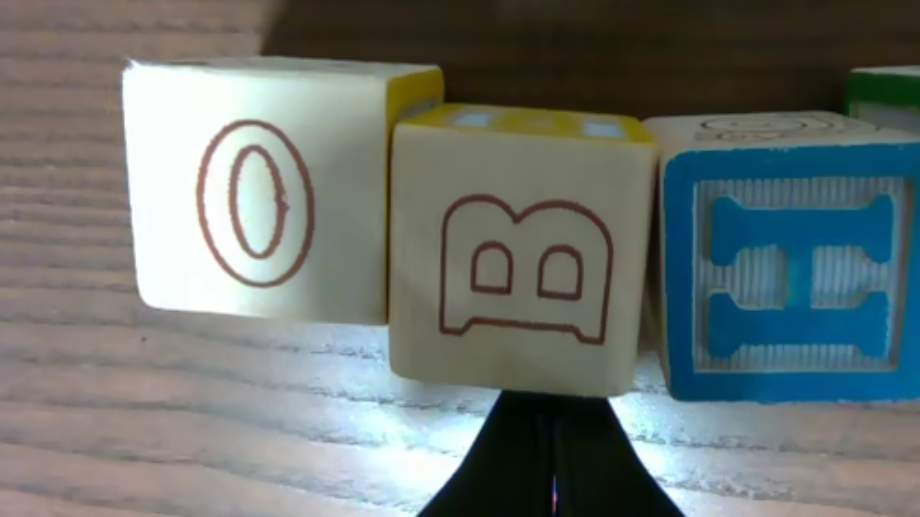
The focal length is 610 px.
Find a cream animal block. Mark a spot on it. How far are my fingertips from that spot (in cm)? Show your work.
Where the fingertips would meet: pixel (539, 401), depth ~ 9.5 cm
Cream animal block: pixel (255, 132), depth ~ 6.6 cm
Forward = object depth - fingertip depth = 6.6 - 9.5 = -2.9 cm
Right of the fingertips ~ -3.1 cm
Down from the fingertips ~ -4.0 cm
Total distance = sqrt(forward**2 + right**2 + down**2) = sqrt((-2.9)**2 + (-3.1)**2 + (-4.0)**2) = 5.8 cm
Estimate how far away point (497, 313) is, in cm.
6.8
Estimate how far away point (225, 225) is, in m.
0.068
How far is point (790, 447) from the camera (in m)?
0.103
